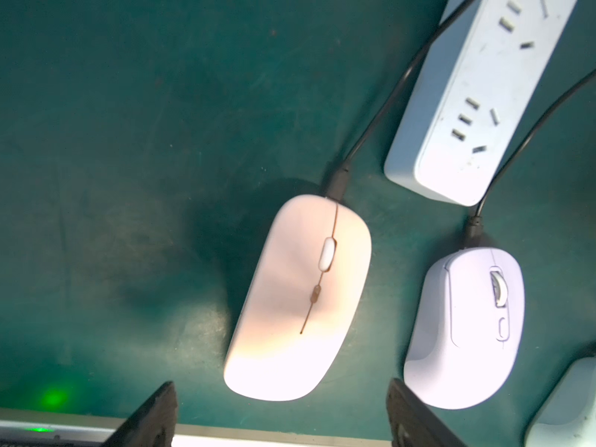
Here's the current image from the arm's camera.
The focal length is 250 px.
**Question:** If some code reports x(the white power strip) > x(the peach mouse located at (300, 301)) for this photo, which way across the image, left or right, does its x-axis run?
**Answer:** Right

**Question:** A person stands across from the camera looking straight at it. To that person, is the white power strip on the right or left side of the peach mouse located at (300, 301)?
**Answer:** Left

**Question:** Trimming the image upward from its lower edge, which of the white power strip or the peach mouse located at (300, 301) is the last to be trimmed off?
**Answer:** The white power strip

